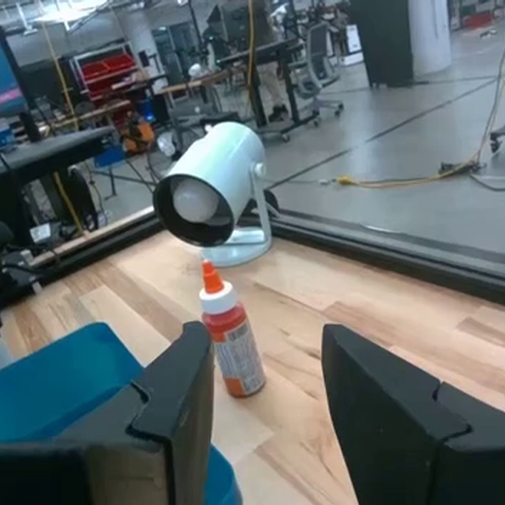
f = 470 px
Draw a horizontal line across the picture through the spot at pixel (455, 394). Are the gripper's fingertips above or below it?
above
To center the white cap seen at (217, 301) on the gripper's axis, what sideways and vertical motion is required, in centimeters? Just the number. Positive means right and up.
[-1.6, -9.9]
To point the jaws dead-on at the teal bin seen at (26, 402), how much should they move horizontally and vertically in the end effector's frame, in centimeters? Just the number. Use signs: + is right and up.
[-19.1, -21.4]
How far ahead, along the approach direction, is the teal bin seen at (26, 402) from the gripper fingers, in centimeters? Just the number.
25.5
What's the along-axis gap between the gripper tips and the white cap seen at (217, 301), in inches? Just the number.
8.9
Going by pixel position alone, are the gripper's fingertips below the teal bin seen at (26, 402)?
no
